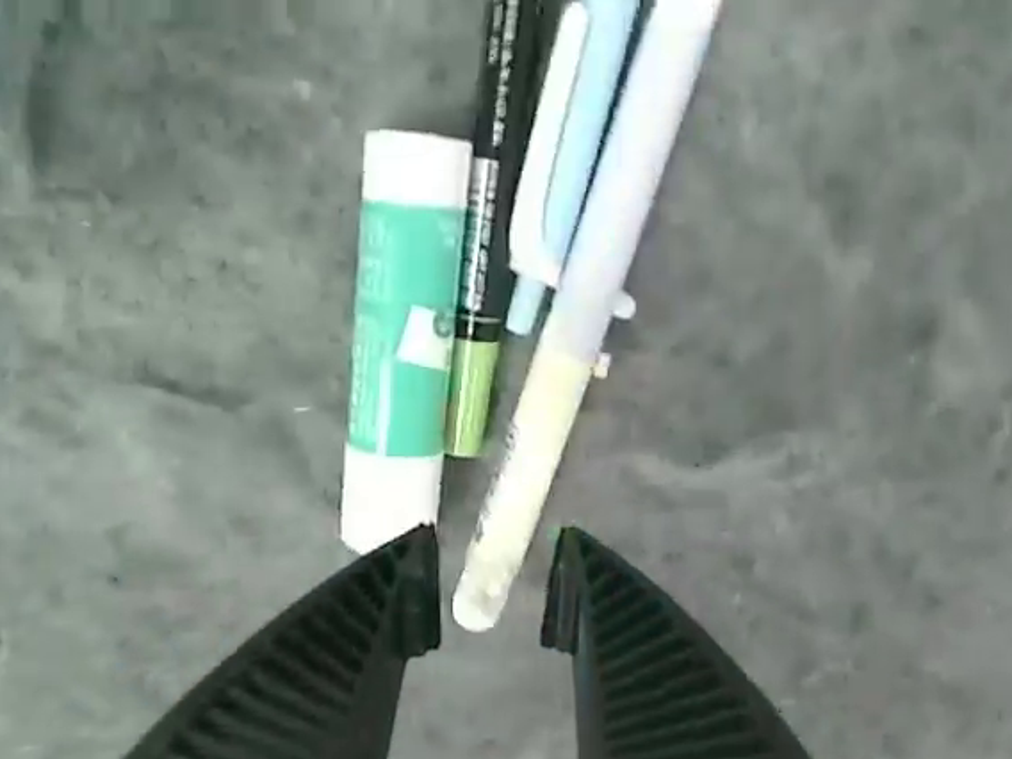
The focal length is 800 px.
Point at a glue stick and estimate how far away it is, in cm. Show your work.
Pixel: (416, 173)
Edges: (354, 339), (451, 346)
Size in the image = √((451 − 354)² + (346 − 339)²) = 97 px
Real size ≈ 1.9 cm
Depth = focal length × real size ÷ size in the image = 800 × 1.9 ÷ 97 = 15.7 cm
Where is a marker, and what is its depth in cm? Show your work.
Pixel: (677, 34)
Edges: (555, 301), (610, 320)
Size in the image = √((610 − 555)² + (320 − 301)²) = 58 px
Real size ≈ 1.2 cm
Depth = focal length × real size ÷ size in the image = 800 × 1.2 ÷ 58 = 16.6 cm
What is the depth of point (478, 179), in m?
0.155
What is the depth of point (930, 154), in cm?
16.5
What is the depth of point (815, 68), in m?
0.161
